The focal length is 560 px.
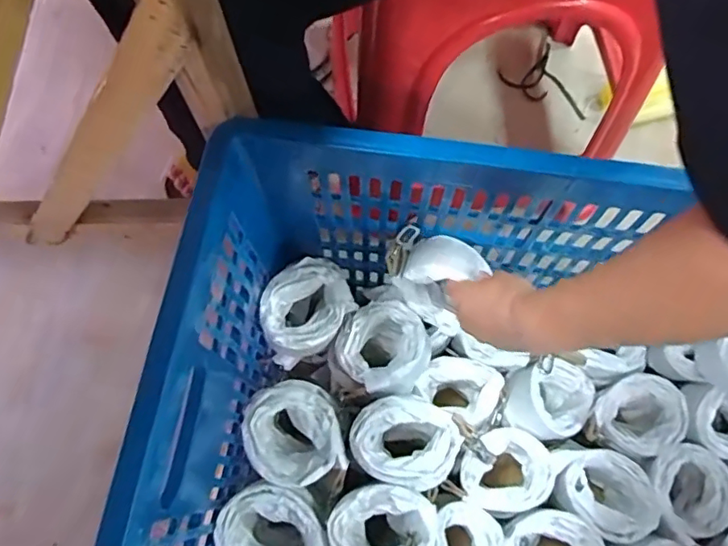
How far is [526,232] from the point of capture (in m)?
0.526

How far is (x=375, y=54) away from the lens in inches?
22.89

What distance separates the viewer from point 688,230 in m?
0.304

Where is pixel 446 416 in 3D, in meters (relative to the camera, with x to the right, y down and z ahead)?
(0.083, 0.145, 0.560)

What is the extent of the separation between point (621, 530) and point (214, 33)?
2.079 feet

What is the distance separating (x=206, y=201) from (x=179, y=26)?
0.124 metres

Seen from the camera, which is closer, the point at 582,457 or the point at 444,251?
the point at 444,251

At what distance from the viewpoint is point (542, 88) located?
36.95 inches

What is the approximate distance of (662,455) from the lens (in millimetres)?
635

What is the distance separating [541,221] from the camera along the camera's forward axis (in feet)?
1.643

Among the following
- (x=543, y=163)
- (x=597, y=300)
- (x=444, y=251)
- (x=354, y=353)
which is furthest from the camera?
(x=354, y=353)

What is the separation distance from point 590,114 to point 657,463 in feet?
1.812

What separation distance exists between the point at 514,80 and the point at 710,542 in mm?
726

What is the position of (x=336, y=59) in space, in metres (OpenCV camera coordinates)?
(-0.040, -0.305, 0.792)

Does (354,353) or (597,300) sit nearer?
(597,300)

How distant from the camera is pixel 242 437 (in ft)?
1.780

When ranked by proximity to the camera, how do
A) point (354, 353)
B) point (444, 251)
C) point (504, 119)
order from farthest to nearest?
point (504, 119) → point (354, 353) → point (444, 251)

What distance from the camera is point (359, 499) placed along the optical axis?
529 millimetres

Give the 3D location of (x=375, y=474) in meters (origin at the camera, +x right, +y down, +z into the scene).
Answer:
(0.011, 0.196, 0.539)

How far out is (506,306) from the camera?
459mm

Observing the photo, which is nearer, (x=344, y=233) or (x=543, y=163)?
(x=543, y=163)

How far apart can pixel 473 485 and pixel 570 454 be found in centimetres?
11.6

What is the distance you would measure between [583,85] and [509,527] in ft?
2.299
